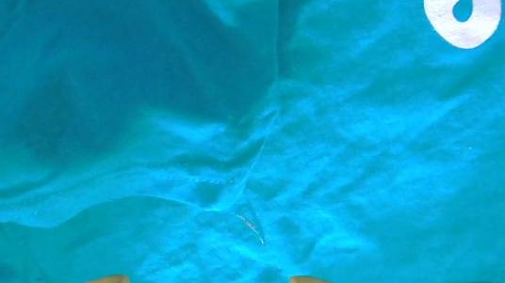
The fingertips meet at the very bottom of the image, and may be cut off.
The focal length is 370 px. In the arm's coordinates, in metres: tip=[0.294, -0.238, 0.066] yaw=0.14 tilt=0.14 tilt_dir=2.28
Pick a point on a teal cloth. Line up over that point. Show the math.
Teal cloth: pixel (210, 116)
Going straight down, the gripper lands at: (218, 185)
Error right in the image ≈ -0.003 m
Error up in the image ≈ 0.029 m
Image right, in the arm's axes = (cos(yaw), sin(yaw)) = (cos(0.14), sin(0.14)) = (0.990, 0.140)
Image up, in the arm's axes = (-sin(yaw), cos(yaw)) = (-0.140, 0.990)
Move = error right × image right + error up × image up = -0.003 × (0.990, 0.140) + 0.029 × (-0.140, 0.990) = (-0.007, 0.028) m
New position = tip + move = (0.294, -0.238) + (-0.007, 0.028) = (0.287, -0.210) m
Distance to move = √((-0.007)² + 0.028²) = 0.029 m
Lined up before the move (within 0.02 m)? 0.029 ≥ 0.02, so no
